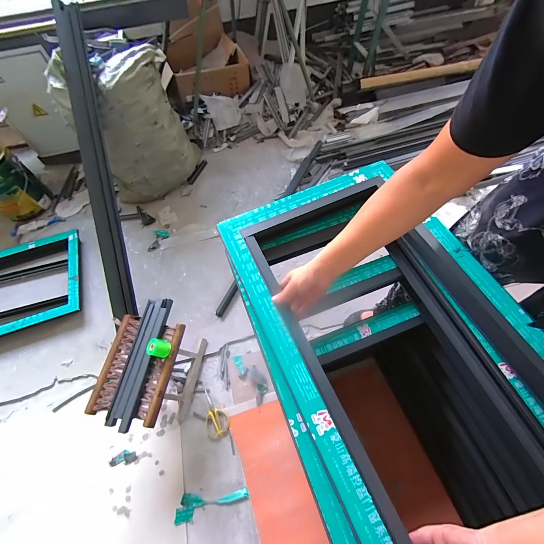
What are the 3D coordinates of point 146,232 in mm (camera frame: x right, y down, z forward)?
(-706, -220, 1471)

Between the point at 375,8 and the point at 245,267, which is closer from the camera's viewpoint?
the point at 245,267

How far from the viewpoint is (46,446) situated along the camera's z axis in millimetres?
1008

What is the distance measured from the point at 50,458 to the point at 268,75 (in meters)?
2.601

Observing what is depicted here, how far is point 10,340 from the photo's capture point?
121.9 cm

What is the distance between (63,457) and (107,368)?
1.560 ft

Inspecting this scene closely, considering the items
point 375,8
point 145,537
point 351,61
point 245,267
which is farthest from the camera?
point 351,61

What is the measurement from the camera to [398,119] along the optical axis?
1.768m

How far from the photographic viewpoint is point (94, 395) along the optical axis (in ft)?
2.732

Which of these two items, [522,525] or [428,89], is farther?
[428,89]

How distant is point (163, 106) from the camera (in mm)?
1229

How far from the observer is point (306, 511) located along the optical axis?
878mm

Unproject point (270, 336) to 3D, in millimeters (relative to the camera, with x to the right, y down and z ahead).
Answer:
(-3, 128, 516)

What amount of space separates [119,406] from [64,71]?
48.48 inches

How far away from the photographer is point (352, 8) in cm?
200.4

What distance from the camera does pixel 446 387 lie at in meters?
0.789

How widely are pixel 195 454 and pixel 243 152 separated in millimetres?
1694

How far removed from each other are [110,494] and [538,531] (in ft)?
3.894

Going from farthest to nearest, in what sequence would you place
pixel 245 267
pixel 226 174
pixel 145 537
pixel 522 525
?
pixel 226 174, pixel 145 537, pixel 245 267, pixel 522 525

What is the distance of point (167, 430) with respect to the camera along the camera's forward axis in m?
1.018

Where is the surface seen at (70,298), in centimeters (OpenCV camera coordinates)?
(-93.0, 12.2, 120.5)

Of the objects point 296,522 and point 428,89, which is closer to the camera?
point 296,522

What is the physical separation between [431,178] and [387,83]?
2.004 meters
